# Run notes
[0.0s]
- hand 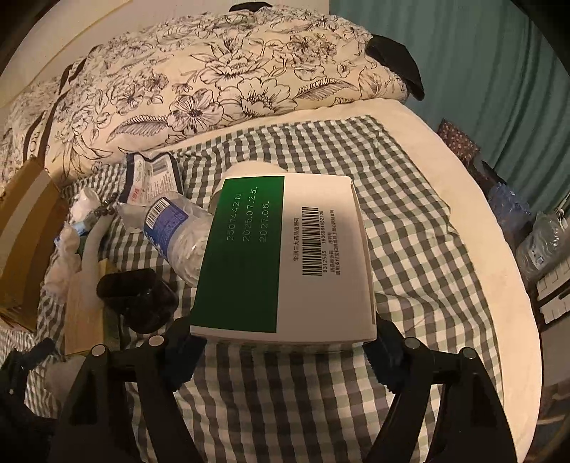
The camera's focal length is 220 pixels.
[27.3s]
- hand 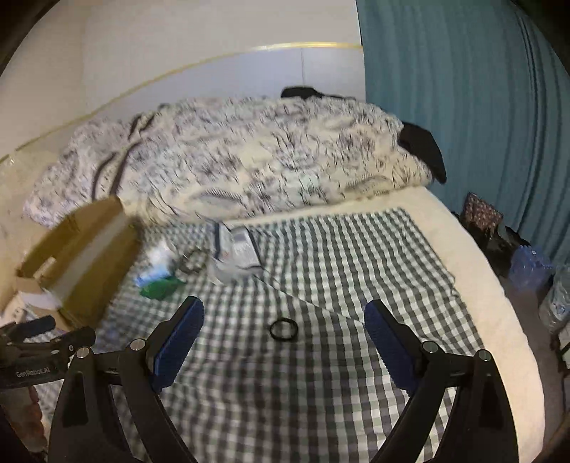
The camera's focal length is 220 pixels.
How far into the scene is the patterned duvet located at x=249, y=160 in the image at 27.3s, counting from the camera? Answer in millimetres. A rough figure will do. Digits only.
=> 494
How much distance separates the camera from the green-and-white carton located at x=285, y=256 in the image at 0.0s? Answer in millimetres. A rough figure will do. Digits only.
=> 91
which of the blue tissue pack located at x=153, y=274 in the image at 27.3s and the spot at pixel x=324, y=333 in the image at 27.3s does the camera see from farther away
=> blue tissue pack located at x=153, y=274 in the image at 27.3s
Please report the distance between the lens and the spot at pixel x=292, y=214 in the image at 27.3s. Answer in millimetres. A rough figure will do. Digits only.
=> 485
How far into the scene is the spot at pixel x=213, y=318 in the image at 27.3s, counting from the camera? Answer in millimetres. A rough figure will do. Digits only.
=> 287
